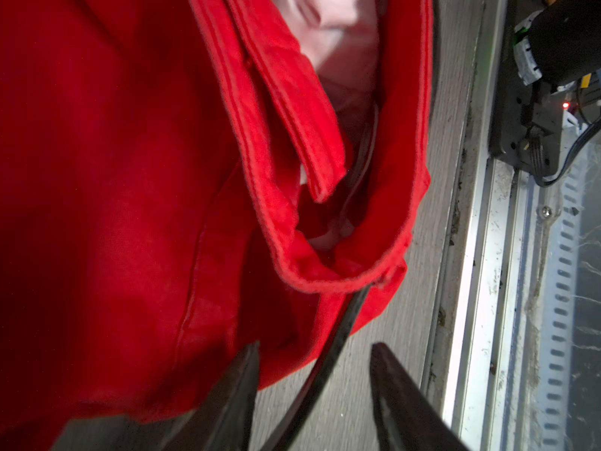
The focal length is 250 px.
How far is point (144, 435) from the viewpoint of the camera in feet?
0.465

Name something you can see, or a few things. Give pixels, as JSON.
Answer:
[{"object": "belt strap", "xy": [337, 343]}]

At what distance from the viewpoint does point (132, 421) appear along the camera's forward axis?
14.1 cm

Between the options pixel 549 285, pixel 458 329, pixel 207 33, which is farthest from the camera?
pixel 549 285

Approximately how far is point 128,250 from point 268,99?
99 millimetres

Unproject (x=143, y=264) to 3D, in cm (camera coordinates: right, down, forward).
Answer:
(-7.7, 1.8, 12.8)

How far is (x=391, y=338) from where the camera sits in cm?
18.2

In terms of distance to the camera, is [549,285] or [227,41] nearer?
[227,41]

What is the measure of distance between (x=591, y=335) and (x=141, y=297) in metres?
0.363

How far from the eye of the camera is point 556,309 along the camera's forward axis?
0.217m

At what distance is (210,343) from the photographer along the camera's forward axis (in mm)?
136

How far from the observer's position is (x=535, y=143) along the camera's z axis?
207 mm

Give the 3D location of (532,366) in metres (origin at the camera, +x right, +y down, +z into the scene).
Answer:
(0.195, 0.111, 0.207)

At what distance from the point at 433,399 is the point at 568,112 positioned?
0.282 meters

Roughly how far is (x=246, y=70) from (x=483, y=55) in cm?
25.7

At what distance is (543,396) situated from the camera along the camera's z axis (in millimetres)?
208

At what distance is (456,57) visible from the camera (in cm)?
21.3
